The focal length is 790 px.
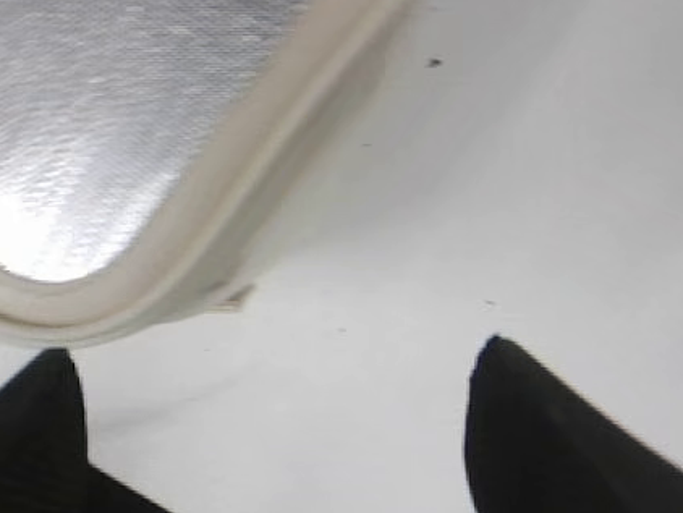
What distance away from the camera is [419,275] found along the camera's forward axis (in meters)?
0.288

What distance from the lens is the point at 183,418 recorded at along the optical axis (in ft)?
0.980

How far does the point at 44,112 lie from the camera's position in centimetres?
15.8

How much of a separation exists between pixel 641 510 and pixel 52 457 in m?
0.071

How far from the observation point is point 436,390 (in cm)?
29.0

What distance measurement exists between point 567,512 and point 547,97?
0.214m

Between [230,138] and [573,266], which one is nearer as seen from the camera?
[230,138]

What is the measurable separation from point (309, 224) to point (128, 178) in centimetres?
13.7

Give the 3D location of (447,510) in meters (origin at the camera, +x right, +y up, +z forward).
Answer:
(0.038, -0.092, 0.292)

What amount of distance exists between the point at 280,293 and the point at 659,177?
0.137 metres

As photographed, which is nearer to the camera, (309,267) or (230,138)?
(230,138)

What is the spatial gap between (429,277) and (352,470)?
7.6 cm

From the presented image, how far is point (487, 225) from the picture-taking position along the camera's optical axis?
285 millimetres

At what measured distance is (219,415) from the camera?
0.297 m

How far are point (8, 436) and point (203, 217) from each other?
0.073m

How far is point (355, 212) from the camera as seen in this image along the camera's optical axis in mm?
288

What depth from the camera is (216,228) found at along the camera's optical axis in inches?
6.17

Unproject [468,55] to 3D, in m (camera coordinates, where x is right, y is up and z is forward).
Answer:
(0.044, 0.070, 0.282)

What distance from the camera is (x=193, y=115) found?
15.4 centimetres

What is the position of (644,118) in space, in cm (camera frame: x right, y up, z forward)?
(10.3, 4.7, 27.9)

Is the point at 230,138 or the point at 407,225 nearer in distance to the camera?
the point at 230,138
